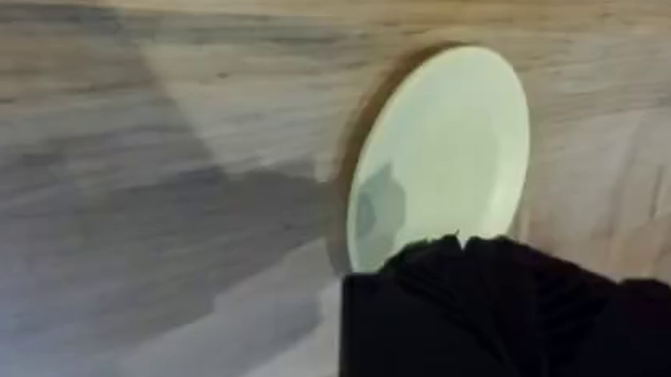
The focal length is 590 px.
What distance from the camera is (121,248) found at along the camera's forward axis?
0.517 feet

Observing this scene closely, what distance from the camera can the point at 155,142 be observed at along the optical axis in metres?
0.156

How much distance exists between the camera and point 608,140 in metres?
0.360

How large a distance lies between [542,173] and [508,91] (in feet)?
0.248

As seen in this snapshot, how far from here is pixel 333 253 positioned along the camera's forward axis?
0.216m

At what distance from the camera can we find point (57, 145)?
139 mm

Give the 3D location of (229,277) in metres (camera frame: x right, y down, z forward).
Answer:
(-0.034, 0.029, 0.186)

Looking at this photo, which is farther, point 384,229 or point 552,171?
point 552,171

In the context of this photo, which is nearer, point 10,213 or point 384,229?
point 10,213

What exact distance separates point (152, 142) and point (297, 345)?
0.099m

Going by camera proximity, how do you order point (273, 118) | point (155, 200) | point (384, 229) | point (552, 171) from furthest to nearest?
point (552, 171) → point (384, 229) → point (273, 118) → point (155, 200)

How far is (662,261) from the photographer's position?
1.676 feet

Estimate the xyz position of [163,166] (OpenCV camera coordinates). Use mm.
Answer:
(-47, -6, 160)

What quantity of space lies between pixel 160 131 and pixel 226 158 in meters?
0.023

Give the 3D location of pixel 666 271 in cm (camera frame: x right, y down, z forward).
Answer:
(29.6, 7.4, 52.7)

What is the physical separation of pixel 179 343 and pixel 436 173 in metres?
0.124

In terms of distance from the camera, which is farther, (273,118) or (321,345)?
(321,345)

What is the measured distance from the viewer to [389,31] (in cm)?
20.6

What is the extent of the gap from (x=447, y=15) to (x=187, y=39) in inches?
4.33

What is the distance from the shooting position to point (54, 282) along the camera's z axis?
0.482 feet

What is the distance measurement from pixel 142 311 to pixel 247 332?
4.2 centimetres

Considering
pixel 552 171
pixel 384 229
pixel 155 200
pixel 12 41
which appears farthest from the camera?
pixel 552 171

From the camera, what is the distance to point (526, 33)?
0.873ft
